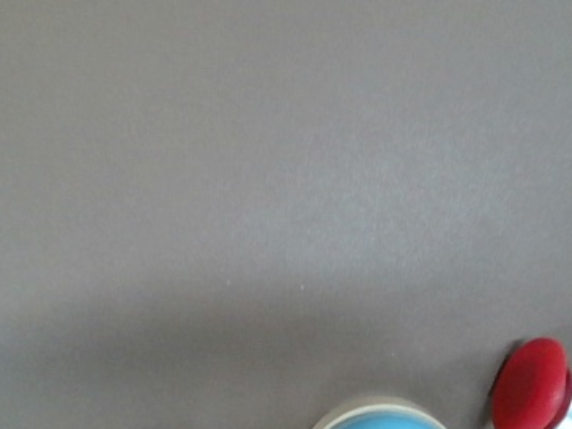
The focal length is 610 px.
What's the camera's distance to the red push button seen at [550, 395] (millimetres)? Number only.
184
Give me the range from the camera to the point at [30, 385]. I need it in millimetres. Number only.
222
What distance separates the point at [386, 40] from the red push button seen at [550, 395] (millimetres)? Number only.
137
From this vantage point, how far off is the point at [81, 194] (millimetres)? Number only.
228
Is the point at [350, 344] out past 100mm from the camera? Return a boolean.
True
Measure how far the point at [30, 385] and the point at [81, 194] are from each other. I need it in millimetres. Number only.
72
